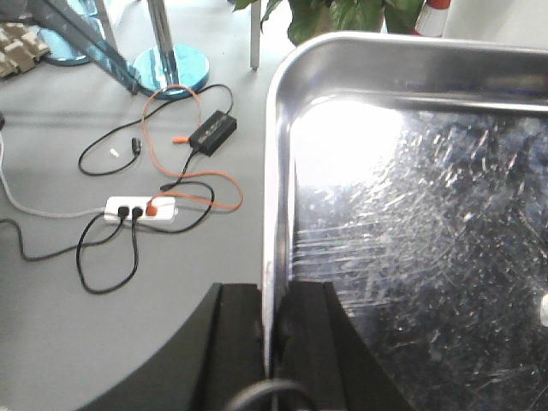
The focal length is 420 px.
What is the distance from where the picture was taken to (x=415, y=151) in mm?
192

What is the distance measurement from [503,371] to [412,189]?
0.083 metres

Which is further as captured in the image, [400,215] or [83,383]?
[83,383]

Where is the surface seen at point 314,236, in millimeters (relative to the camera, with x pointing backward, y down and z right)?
(-181, 21, 22)

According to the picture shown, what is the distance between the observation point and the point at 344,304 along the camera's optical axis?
17.8 cm

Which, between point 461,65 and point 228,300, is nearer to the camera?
point 228,300

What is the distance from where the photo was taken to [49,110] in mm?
1718

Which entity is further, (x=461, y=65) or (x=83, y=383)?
(x=83, y=383)

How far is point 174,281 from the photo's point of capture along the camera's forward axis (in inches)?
47.75

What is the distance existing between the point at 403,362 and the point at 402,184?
0.073 m

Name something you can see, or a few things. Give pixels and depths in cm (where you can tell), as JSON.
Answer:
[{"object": "white power strip", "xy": [141, 203]}, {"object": "silver tray", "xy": [412, 257], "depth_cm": 17.9}, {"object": "black adapter", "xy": [213, 132]}]

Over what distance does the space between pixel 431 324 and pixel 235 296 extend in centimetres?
10.3

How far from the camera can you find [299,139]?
0.668 ft

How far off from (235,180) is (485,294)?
1.318m

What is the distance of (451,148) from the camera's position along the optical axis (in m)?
0.195

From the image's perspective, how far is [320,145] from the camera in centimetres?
20.1

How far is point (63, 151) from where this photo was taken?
61.61 inches

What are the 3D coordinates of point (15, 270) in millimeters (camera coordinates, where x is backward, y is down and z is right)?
(-1265, 247, -733)
